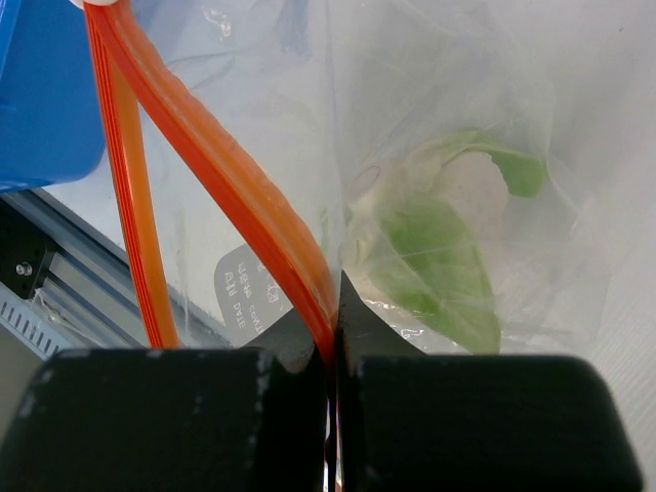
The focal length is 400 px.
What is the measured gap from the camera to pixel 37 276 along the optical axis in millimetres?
351

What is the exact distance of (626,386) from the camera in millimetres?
249

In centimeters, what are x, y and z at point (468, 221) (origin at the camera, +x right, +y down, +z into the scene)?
(10.0, -0.8, 27.6)

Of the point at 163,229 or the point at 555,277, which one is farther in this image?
the point at 163,229

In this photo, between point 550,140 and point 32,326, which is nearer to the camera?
point 550,140

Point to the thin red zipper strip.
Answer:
(205, 153)

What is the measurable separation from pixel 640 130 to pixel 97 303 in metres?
0.420

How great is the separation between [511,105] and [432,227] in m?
0.098

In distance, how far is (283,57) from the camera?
1.021 ft

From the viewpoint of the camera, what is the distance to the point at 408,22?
0.281 meters

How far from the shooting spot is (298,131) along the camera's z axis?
31.2 cm

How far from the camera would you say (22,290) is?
0.359 m

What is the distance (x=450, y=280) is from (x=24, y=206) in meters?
0.375

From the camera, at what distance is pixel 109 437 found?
0.029 metres

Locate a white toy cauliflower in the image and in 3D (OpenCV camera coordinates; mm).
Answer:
(465,191), at (98, -29, 277)

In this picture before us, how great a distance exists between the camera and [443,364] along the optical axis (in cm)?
3.2

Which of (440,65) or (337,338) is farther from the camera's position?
(440,65)

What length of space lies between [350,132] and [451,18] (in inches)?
4.02

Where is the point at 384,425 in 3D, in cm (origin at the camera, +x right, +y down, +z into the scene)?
(0.5, 1.5, 3.0)
